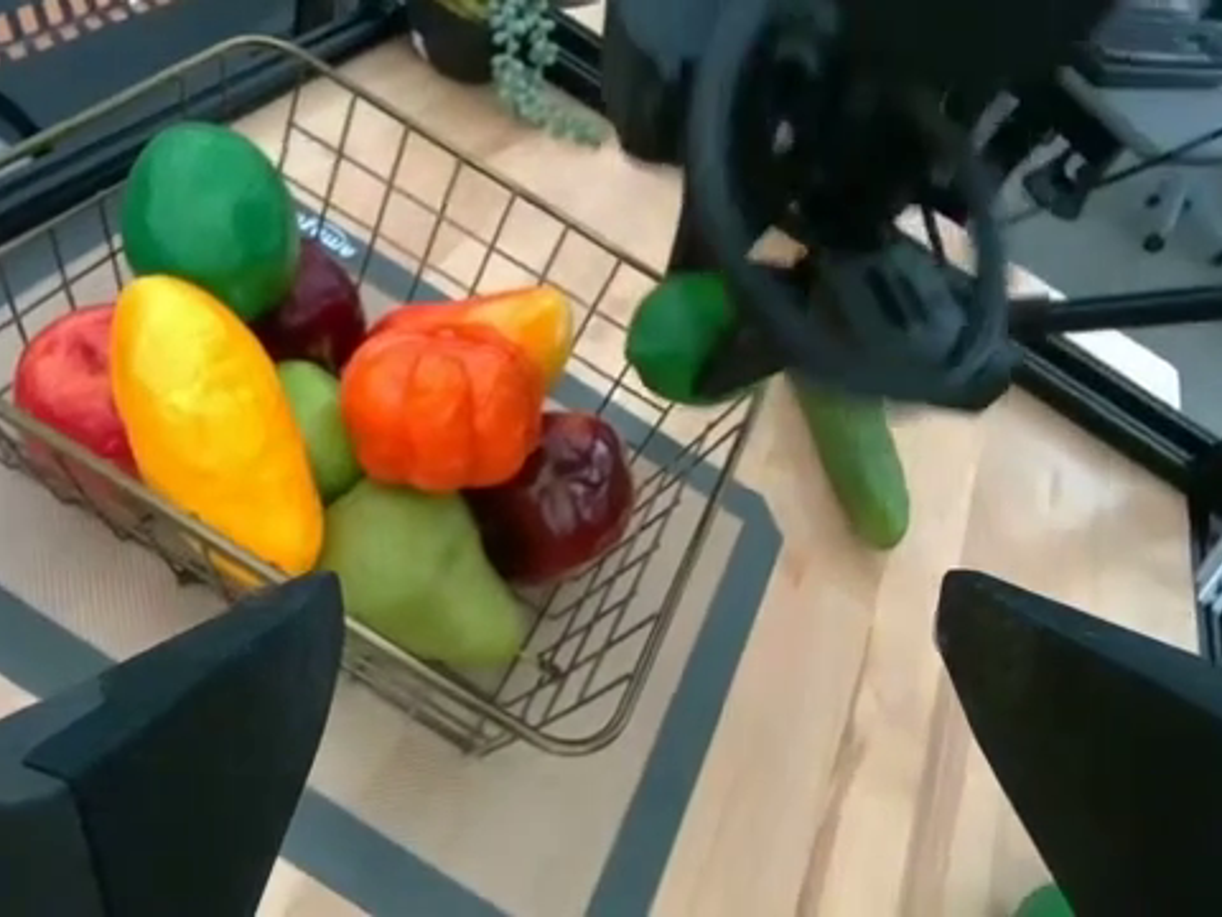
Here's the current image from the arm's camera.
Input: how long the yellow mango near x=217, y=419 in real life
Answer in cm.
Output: 10.2 centimetres
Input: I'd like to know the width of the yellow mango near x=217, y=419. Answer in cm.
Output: 5.2 centimetres
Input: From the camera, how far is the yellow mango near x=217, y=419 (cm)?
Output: 26.6 centimetres
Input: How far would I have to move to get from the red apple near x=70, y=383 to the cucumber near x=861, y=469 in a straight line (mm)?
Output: 409 millimetres
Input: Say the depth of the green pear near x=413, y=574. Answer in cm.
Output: 30.9 centimetres
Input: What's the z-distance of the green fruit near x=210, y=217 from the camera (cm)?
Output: 30.7 centimetres
